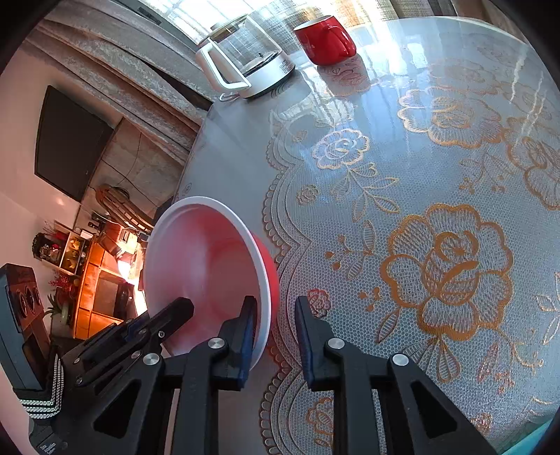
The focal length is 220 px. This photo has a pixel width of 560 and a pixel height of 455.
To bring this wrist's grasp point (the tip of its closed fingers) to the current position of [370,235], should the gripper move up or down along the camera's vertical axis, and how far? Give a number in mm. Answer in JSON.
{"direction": "up", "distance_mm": 42}

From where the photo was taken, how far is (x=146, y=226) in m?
1.499

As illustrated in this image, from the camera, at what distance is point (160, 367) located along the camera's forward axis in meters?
0.060

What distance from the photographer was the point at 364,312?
0.119 m

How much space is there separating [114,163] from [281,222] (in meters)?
1.474

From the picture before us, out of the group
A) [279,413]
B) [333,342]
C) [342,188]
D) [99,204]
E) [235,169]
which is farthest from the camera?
[99,204]

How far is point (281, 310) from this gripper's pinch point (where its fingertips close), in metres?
0.026

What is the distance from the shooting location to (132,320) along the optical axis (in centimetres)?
13.5

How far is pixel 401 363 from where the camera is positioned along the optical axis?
6.1cm

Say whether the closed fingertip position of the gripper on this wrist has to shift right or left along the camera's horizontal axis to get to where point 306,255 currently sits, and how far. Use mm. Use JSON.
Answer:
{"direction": "right", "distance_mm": 22}

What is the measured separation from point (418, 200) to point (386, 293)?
0.069m

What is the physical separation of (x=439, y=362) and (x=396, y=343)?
3.1cm

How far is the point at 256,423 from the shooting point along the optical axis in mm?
121

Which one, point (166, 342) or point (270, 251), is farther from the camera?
point (270, 251)

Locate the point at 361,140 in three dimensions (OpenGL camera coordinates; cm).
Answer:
(8.0, 9.6, -17.2)

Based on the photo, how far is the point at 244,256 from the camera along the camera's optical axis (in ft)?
0.503

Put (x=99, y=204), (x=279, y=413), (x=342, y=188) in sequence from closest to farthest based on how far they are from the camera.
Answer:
(x=279, y=413), (x=342, y=188), (x=99, y=204)

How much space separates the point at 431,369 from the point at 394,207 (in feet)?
0.357

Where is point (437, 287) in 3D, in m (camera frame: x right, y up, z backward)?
(0.095, -0.026, -0.098)

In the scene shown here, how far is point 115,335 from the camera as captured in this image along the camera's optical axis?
0.405 feet

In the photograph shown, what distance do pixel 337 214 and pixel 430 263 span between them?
0.257 ft

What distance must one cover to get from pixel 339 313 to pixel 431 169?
127mm

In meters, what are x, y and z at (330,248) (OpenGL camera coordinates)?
(0.039, -0.004, -0.151)

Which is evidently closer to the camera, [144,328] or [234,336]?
[234,336]

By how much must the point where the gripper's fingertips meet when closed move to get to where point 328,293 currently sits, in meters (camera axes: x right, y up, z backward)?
(0.034, 0.003, -0.009)

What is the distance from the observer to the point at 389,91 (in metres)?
0.174
